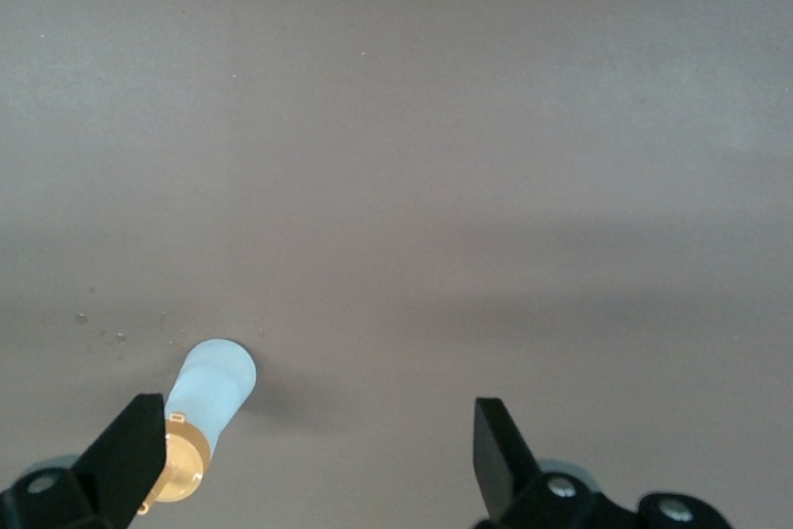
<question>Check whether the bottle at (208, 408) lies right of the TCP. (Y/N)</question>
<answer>N</answer>
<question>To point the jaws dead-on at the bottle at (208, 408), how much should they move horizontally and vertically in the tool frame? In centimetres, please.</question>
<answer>left by 10.4cm, down by 11.6cm</answer>
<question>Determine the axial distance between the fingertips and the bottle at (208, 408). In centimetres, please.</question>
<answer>23.6cm</answer>
